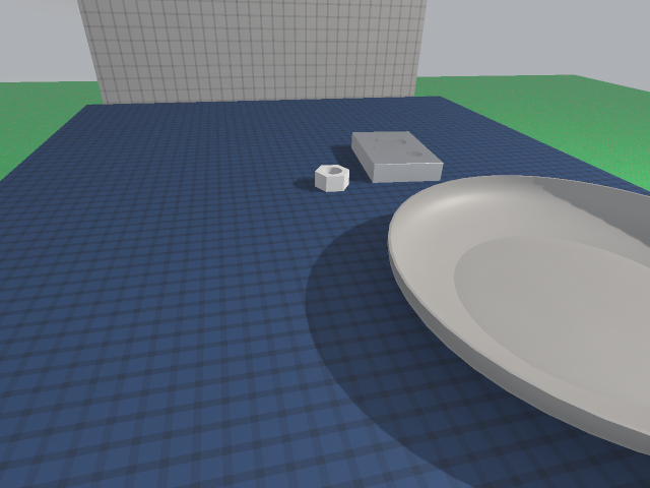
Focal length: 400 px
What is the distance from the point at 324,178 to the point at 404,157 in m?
0.103

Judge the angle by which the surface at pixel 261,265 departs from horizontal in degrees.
0

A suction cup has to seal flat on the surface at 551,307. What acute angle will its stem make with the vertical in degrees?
0

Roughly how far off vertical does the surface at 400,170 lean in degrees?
0

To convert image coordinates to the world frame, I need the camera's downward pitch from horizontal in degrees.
32

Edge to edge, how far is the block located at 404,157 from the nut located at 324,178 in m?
0.028

